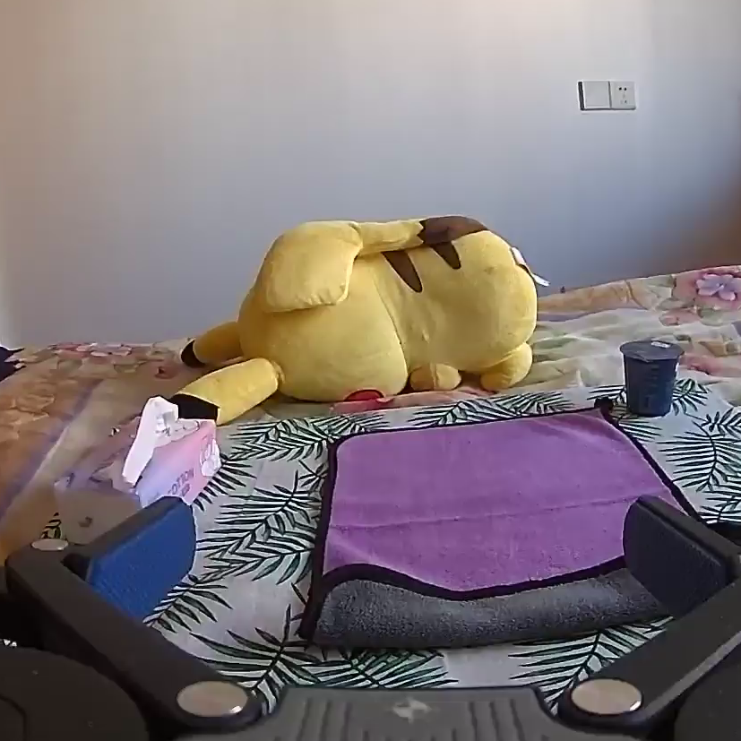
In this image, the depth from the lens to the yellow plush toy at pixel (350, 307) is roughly 0.78 m.
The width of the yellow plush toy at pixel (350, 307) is 0.21 m.
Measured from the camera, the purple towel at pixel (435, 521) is 0.49 m away.
